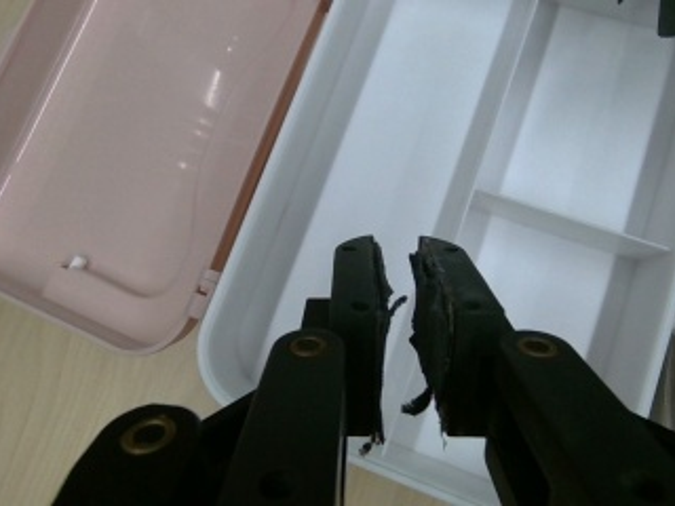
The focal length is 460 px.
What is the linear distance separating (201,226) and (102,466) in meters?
0.178

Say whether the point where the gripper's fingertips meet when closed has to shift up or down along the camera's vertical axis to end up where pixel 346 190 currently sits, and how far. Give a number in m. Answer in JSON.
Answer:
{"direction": "up", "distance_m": 0.035}

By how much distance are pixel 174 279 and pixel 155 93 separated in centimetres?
10.0

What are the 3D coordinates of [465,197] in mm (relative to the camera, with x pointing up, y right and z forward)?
(23, 53, 188)

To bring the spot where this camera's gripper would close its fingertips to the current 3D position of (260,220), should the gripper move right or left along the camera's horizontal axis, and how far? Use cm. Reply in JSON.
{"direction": "left", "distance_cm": 4.5}

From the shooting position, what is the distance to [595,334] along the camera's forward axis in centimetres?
17.8

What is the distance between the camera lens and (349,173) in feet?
0.667

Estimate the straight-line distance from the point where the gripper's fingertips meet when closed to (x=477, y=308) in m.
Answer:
0.040

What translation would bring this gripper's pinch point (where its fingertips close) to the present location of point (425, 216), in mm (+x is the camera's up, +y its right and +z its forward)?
(23, 23, 83)

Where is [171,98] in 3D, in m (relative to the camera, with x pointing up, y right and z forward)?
(0.081, -0.086, 0.242)

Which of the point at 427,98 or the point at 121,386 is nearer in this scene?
the point at 427,98

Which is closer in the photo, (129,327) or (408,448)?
(408,448)

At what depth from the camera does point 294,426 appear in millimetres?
58

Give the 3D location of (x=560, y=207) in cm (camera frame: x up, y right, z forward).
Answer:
(1.9, 9.3, 18.7)

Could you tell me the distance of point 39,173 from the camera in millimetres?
247

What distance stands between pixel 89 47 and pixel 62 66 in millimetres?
18

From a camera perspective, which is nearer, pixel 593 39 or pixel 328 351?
pixel 328 351

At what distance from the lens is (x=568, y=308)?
0.181m

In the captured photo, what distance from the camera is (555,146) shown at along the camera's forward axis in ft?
0.630

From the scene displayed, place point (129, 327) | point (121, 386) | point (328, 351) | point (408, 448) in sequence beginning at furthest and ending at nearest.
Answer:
point (121, 386) → point (129, 327) → point (408, 448) → point (328, 351)

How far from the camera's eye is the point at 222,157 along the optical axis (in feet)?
0.752

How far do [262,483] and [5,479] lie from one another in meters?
0.355

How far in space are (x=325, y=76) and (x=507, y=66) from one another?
0.261 ft

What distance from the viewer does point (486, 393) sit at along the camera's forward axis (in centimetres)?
7.2

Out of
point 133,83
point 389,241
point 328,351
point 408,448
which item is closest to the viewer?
point 328,351

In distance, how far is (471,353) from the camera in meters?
0.072

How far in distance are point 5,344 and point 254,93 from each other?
0.254 meters
